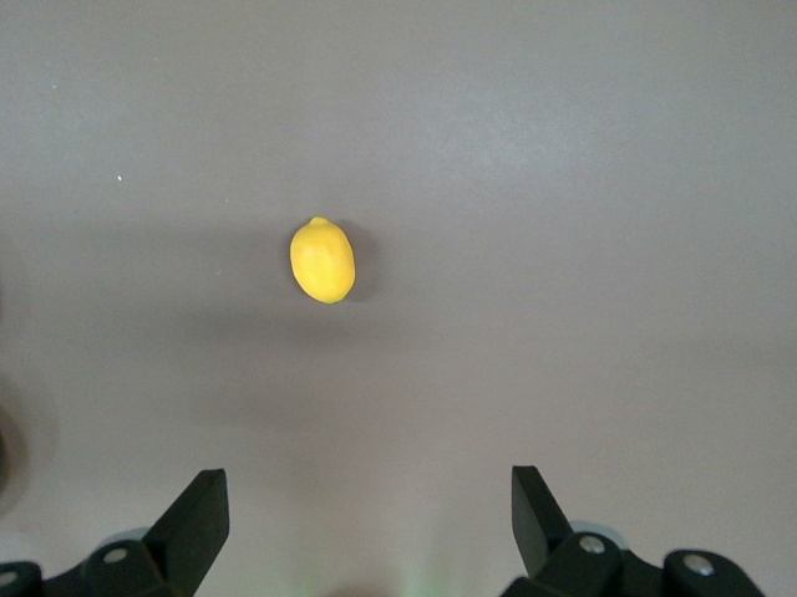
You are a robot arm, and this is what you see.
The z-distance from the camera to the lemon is 19.0 in.
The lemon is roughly 3.1 in across.
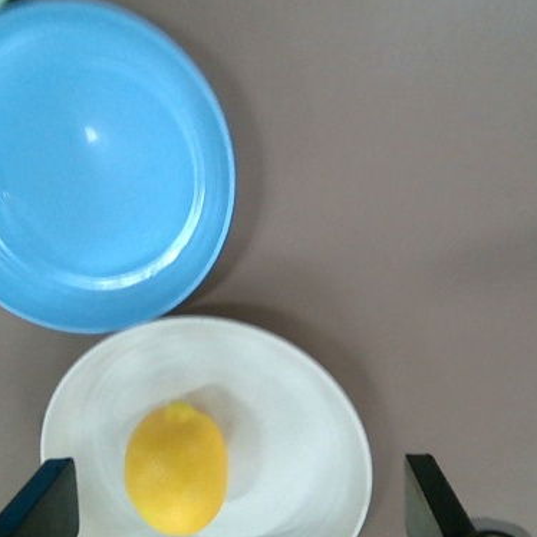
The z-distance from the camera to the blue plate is 13.6 in.
